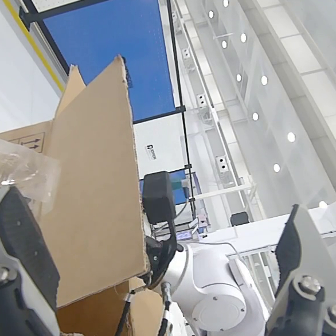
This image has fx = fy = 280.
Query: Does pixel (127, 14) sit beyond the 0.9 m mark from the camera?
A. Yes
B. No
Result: A
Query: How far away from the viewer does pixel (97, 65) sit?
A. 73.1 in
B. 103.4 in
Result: B
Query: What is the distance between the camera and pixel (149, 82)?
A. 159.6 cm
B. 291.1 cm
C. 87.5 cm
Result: B
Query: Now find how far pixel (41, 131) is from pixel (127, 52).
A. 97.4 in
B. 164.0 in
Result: A
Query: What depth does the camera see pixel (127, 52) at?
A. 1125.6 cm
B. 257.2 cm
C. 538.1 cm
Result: B
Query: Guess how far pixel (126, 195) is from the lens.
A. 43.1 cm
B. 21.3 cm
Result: B
